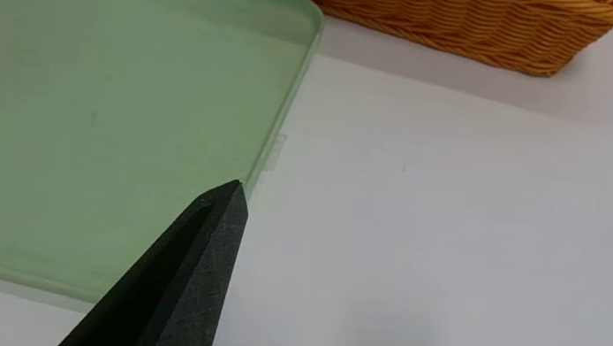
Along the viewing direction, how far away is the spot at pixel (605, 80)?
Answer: about 0.431 metres
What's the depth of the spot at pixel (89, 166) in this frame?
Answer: about 0.345 metres
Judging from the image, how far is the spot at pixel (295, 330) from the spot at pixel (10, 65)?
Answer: about 0.247 metres
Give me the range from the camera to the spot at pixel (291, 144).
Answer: about 0.367 metres
